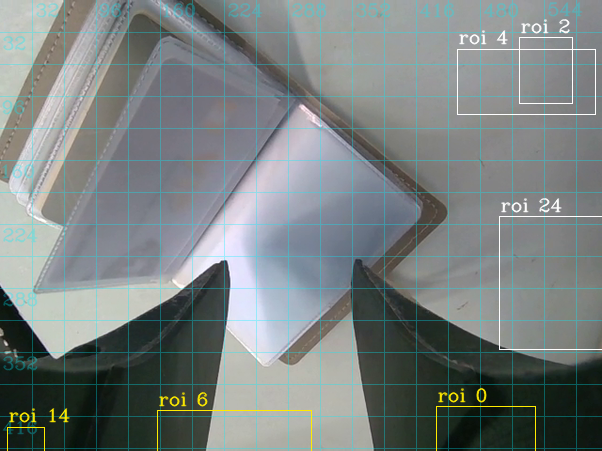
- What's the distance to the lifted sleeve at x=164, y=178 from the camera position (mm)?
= 138
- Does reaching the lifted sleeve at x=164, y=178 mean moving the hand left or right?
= left
